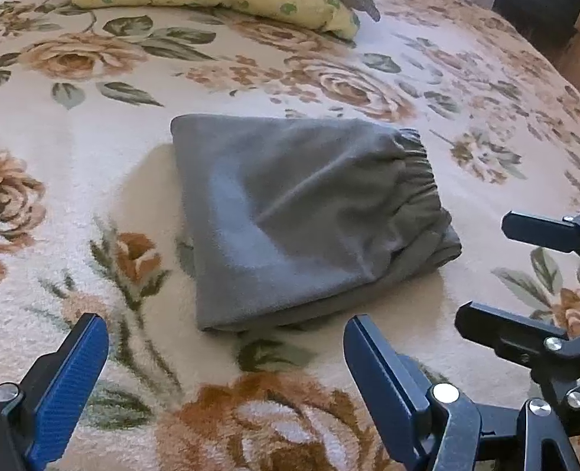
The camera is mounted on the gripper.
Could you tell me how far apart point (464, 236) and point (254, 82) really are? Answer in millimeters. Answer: 293 millimeters.
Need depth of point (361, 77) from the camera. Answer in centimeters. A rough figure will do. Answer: 48 centimeters.
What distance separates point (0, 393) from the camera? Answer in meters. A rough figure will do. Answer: 0.06 meters.
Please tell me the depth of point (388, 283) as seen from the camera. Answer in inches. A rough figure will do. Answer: 10 inches.
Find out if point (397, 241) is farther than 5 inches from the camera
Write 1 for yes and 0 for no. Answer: 1
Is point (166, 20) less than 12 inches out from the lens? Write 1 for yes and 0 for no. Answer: 0
